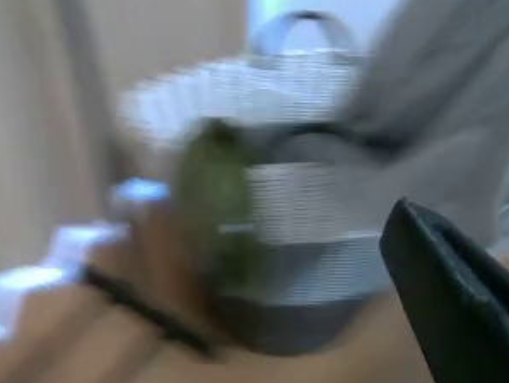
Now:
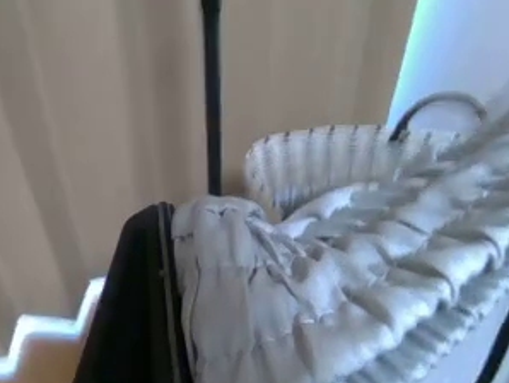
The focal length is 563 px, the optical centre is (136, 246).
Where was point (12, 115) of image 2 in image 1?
out of view
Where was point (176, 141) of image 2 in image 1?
[52, 110]
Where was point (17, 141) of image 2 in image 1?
out of view
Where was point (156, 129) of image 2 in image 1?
[28, 100]
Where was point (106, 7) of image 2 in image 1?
out of view
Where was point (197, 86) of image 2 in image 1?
[60, 49]
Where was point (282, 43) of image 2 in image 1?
out of view
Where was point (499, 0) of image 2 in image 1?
out of view
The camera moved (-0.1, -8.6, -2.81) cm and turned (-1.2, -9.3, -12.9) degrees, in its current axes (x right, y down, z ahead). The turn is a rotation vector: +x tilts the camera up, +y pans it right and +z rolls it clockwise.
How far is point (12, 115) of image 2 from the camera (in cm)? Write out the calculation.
Same point in image 1: out of view, so can't triangulate
Depth ≈ 89.1 cm
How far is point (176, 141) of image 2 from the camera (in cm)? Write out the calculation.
Same point in image 1: (52, 110)
Lens distortion: small
Corrected for the turn = (52, 110) rotated by (1.2, 9.3, 12.9) degrees = (177, 93)
Parallax in y = 93 − 141 = -48 px
Pixels from centre = 93 − 246 = -153 px
Depth = (focal length × move down − pixels from centre × move ahead) / parallax = (563 × (-8.6) − (-153) × (-2.81)) / (-48) = (-4841.8 − 429.93) / (-48) = -5271.73 / (-48) = 109.8 cm
